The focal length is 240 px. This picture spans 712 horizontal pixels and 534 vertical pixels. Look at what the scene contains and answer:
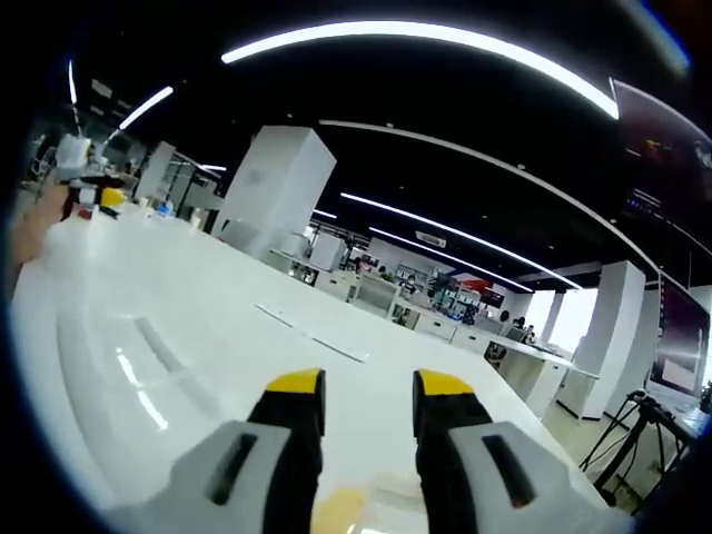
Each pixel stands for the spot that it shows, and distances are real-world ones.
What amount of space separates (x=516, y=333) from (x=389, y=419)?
4.93 m

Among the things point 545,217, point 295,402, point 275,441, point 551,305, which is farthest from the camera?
point 551,305

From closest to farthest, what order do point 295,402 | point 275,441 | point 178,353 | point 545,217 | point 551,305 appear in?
point 275,441, point 295,402, point 178,353, point 545,217, point 551,305

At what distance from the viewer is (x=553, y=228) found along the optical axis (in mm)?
2903

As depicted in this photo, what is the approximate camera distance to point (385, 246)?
15.825 feet

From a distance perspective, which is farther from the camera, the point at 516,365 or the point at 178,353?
the point at 516,365

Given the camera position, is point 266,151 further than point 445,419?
Yes

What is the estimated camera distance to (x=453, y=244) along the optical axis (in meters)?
4.54

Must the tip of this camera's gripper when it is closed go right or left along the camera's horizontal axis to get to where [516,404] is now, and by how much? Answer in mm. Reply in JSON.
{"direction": "right", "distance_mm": 365}

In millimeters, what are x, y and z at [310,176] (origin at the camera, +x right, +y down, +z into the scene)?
(-923, -1463, 3385)

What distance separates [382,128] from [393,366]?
278.8 cm

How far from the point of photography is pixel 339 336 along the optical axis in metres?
0.57

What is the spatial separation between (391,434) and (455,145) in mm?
2794

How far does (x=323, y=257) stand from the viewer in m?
2.69

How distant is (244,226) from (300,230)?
1759 mm

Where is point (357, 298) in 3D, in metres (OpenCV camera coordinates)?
(-0.130, 0.311, 2.495)

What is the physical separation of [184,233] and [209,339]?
3.696 ft

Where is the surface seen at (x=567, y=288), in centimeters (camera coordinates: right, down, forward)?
(460.0, 44.2, 398.6)

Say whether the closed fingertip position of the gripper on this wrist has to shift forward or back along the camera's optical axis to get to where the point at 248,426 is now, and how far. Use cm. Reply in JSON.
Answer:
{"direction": "back", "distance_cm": 7.4}

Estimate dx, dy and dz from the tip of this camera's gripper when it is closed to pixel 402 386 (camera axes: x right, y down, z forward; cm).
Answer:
(5.0, 16.7, 27.5)

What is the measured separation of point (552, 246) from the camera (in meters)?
3.40

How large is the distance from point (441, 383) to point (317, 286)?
2556 mm

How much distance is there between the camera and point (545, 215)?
274.4cm

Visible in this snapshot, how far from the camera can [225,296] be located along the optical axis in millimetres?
476

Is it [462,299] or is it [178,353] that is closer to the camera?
[178,353]

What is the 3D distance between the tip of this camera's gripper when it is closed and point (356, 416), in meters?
0.19

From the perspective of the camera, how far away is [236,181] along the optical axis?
10.217 feet
